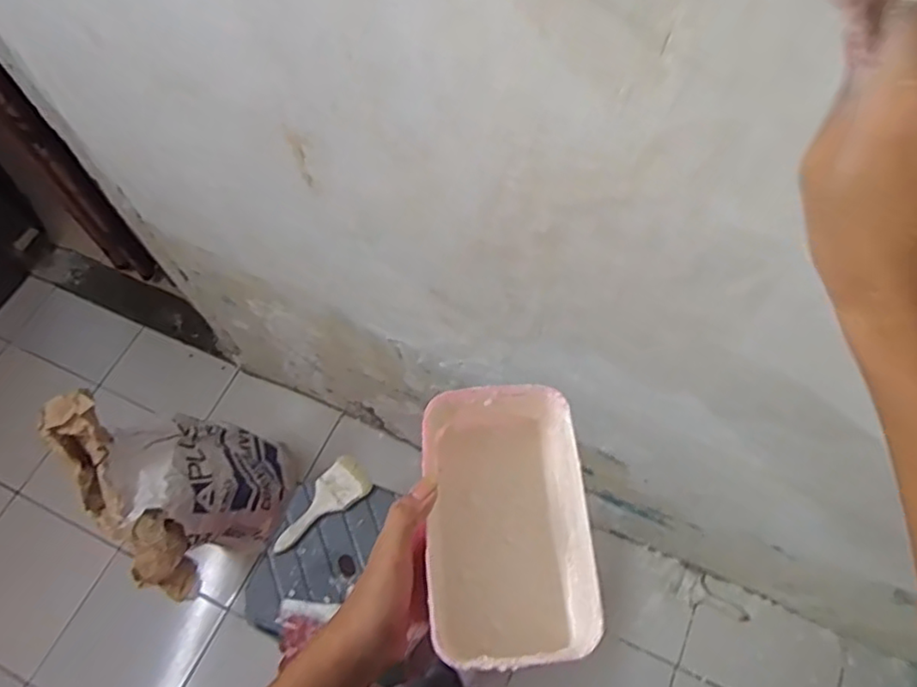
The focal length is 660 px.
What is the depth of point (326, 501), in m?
1.052
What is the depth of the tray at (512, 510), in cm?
48.0
